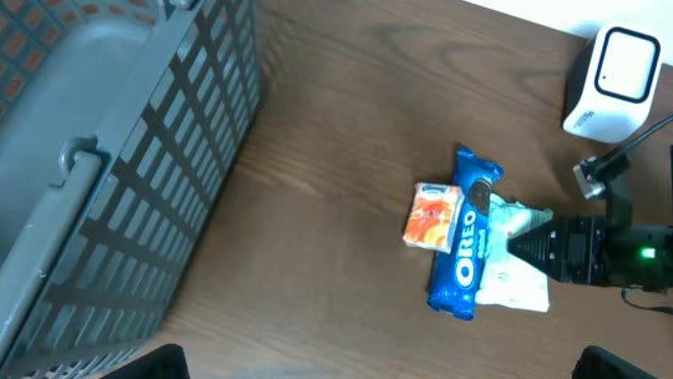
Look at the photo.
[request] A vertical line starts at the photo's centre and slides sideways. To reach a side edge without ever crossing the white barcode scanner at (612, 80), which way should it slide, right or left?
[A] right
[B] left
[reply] B
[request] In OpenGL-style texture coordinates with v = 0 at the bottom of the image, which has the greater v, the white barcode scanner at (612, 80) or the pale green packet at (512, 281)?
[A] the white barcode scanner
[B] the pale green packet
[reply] A
